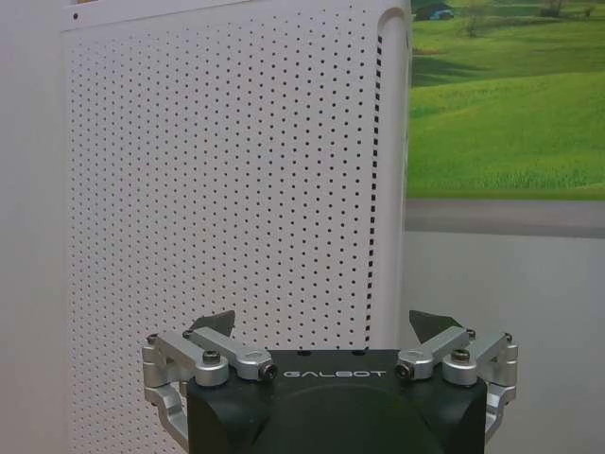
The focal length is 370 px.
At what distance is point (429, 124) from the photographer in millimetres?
937

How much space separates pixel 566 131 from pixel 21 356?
1272mm

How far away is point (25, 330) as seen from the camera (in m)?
0.736

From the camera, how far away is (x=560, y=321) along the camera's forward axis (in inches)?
34.21

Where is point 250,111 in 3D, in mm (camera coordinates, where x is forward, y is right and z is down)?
(509, -74, -168)

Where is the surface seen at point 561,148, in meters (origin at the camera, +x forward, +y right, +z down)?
(0.846, 0.591, -0.196)

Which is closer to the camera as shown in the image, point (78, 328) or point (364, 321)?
point (364, 321)

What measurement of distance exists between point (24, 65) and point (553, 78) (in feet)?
3.643

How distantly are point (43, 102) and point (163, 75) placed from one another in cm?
30.2

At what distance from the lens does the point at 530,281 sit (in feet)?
2.900

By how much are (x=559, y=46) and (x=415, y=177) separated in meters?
0.423

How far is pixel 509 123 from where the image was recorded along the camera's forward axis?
0.877 meters

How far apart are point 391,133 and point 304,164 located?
0.119m

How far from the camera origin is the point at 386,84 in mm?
465

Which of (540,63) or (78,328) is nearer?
(78,328)

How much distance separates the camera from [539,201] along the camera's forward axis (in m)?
0.867

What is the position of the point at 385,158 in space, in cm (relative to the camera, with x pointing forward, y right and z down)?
(47.5, 10.4, -9.6)

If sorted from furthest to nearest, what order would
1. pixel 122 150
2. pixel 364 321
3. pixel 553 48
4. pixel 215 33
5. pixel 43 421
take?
pixel 553 48
pixel 43 421
pixel 122 150
pixel 215 33
pixel 364 321

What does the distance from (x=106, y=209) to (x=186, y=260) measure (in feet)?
0.554

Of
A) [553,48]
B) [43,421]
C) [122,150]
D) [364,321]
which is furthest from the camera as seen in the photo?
[553,48]

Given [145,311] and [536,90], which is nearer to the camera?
[145,311]

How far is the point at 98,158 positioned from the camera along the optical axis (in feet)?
1.946

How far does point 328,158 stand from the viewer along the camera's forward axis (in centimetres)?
47.9
